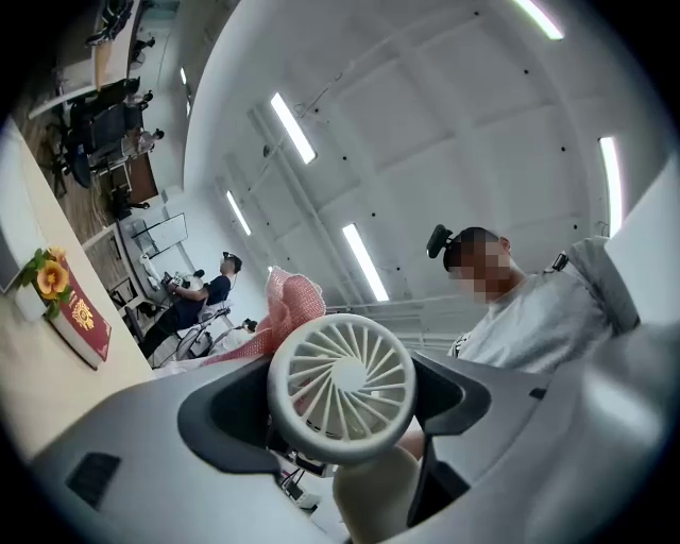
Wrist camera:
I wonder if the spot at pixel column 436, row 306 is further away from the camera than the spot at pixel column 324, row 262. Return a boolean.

False

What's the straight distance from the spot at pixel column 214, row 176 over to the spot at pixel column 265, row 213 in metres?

2.3 meters.

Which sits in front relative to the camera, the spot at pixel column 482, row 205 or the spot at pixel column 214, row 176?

The spot at pixel column 482, row 205.

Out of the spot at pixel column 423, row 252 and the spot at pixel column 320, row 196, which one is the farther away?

The spot at pixel column 320, row 196.

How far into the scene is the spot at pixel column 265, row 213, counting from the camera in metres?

3.8 meters.

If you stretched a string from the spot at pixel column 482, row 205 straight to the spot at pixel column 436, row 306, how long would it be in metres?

1.8 meters.

